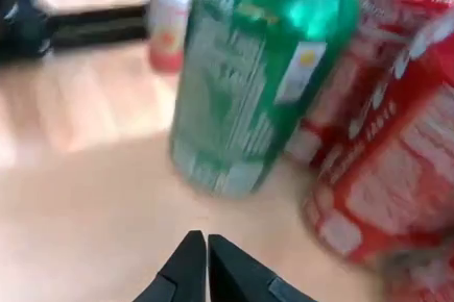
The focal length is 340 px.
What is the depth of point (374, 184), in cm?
14.1
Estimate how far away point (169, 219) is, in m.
0.19
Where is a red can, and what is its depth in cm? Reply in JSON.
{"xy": [415, 175], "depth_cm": 12.5}
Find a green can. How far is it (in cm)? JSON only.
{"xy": [266, 45], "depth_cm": 11.5}
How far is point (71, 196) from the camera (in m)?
0.19
